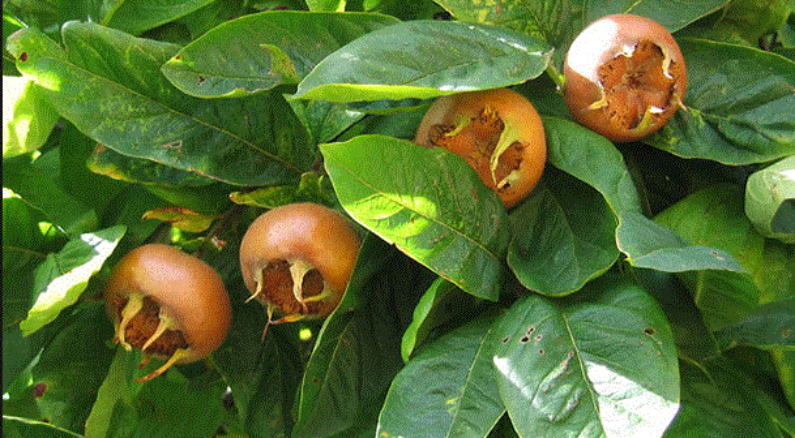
Query: Which object is physically larger, the fruit calyx near 484,146 or the large green leaf near 158,108?
Result: large green leaf
Query: Give me the width of the ripe medlar fruit near 167,305, please. Use centimeters. Leave out the unit.
Result: 4.1
Query: Edge to edge, how wide is the large green leaf near 158,108 (centimeters)? Leave out the unit.
Result: 3.7
Query: depth from camera for the ripe medlar fruit near 167,305
Use centimeters. Leave out the unit.
Result: 42.1
